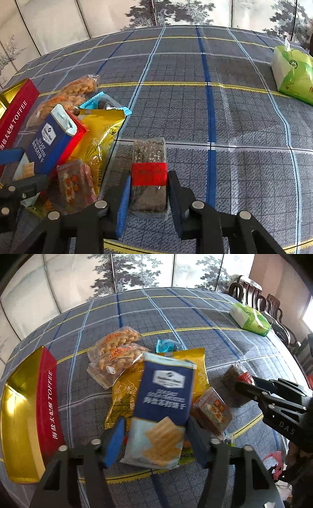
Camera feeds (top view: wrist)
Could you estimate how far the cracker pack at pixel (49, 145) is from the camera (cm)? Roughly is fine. Looks like 13 cm.
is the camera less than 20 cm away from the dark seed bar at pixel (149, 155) yes
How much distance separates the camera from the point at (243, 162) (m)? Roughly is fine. I'd say 0.14 m.
